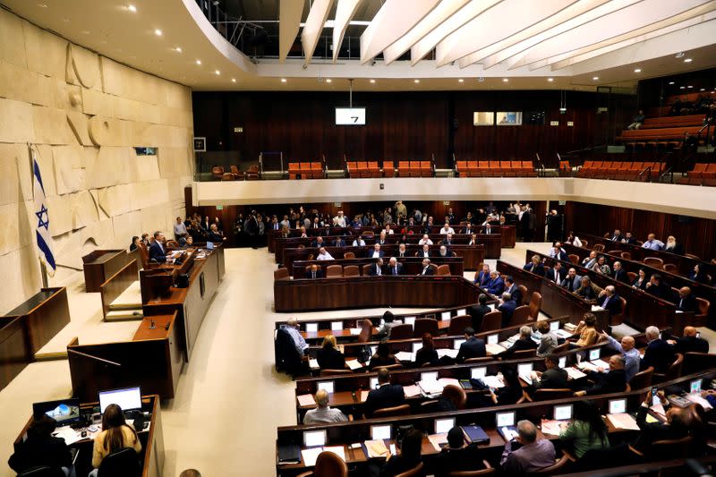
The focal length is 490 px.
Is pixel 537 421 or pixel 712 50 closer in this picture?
pixel 537 421

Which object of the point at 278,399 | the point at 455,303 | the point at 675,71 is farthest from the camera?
the point at 675,71

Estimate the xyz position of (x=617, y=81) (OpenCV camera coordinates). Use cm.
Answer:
(1026, -620, 1928)

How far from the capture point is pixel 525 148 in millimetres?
22312

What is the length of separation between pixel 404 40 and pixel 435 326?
24.0ft

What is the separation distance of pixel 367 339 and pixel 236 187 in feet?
40.9

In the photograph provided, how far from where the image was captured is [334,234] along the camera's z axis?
1669 cm

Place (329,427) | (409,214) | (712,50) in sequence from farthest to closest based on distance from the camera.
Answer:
1. (409,214)
2. (712,50)
3. (329,427)

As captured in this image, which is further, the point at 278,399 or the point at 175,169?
the point at 175,169

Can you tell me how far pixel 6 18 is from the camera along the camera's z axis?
866cm

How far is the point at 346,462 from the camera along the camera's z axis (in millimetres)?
4391

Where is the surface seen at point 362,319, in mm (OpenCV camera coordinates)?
(67, 1362, 8141)

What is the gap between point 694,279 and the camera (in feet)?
33.9

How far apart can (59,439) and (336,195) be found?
15492mm

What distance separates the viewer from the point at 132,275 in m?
11.2

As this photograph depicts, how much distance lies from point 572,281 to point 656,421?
5.61 metres

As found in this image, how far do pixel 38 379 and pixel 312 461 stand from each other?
5086 mm

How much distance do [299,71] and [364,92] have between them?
498 centimetres

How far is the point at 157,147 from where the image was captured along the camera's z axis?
638 inches

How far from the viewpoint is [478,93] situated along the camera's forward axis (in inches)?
866

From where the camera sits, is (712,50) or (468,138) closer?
(712,50)

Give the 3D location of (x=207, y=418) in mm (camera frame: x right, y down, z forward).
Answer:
(-2004, 2391, 6469)

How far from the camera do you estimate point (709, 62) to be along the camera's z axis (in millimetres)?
15094
